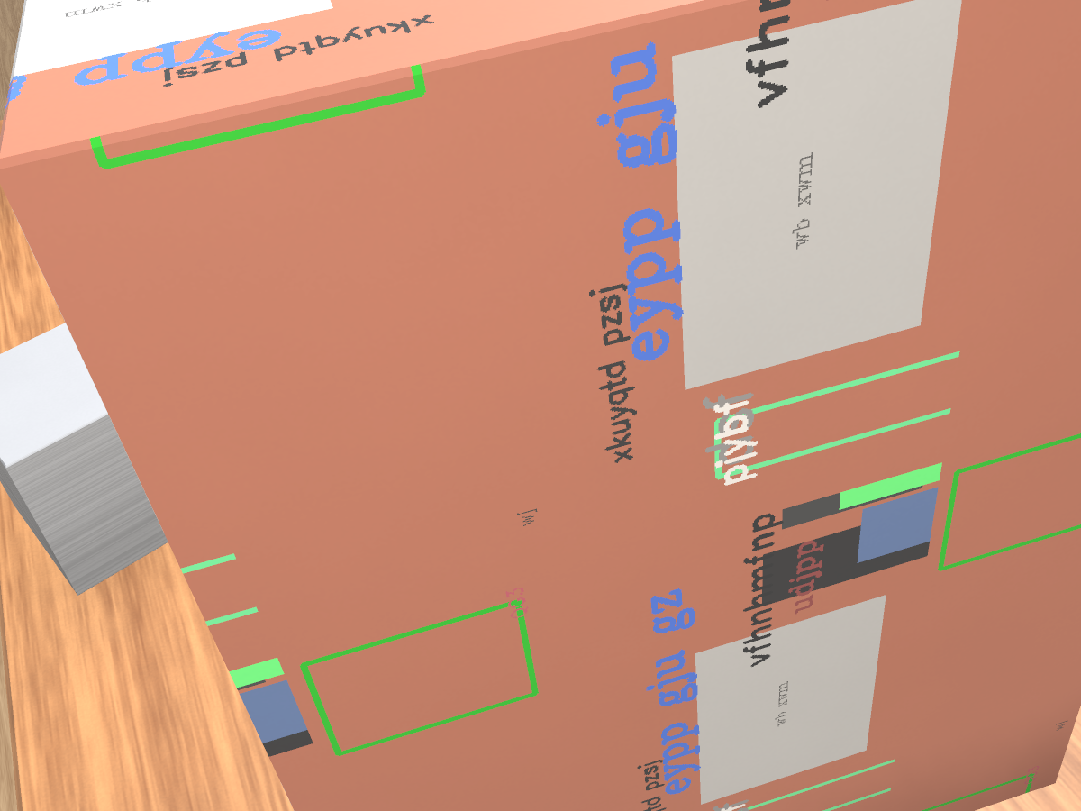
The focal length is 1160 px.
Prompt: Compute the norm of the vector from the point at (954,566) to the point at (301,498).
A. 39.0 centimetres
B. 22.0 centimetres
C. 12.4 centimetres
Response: C

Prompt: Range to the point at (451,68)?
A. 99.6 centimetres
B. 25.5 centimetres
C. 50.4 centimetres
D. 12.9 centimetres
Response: D

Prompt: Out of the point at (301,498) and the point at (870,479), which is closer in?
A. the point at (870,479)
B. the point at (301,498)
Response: B

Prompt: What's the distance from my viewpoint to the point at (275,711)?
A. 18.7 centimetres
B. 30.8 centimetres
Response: A

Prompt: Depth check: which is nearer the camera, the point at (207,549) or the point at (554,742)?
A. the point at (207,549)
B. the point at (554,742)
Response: A

